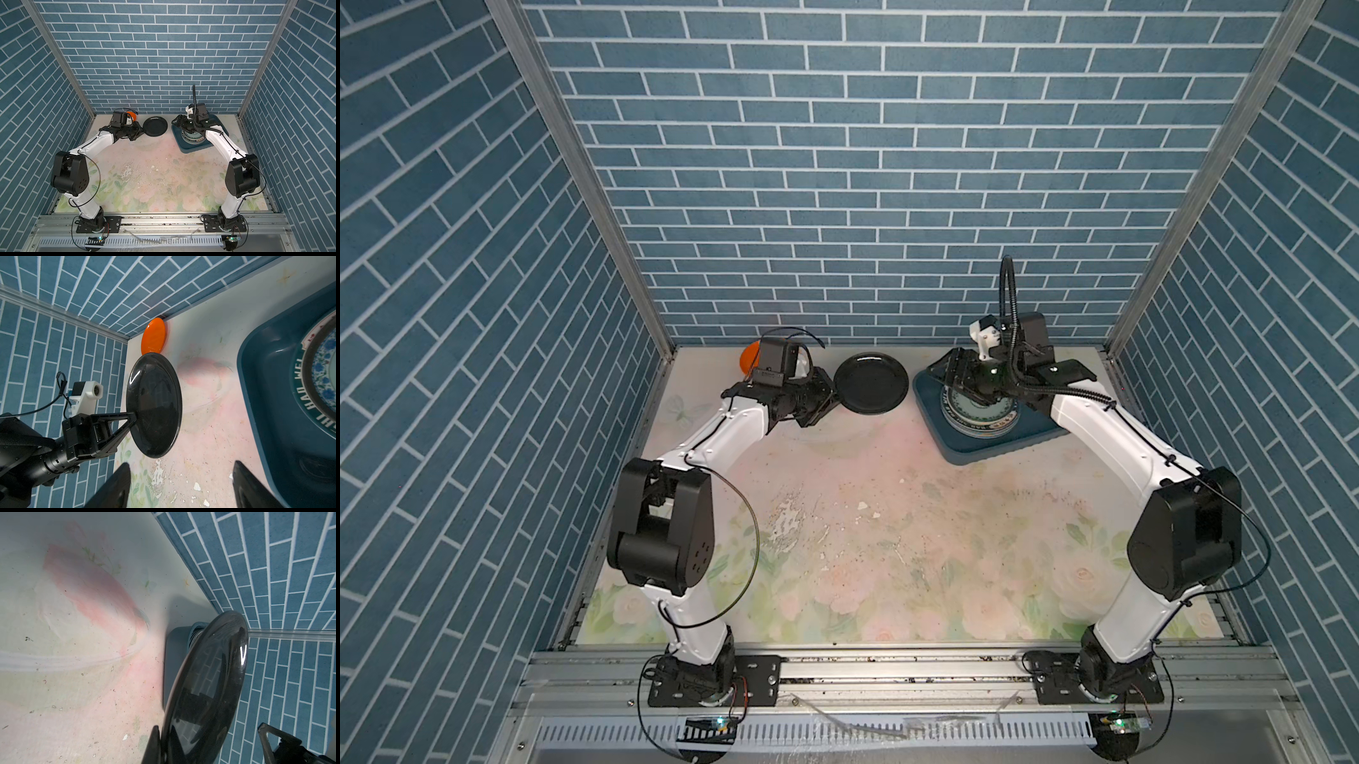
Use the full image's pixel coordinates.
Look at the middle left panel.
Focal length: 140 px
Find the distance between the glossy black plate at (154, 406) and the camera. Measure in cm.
Approximately 23.1 cm.
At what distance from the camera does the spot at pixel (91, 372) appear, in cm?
Approximately 69.8 cm.
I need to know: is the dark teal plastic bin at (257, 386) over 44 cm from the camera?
No.
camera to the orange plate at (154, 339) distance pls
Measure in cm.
Approximately 55.5 cm.
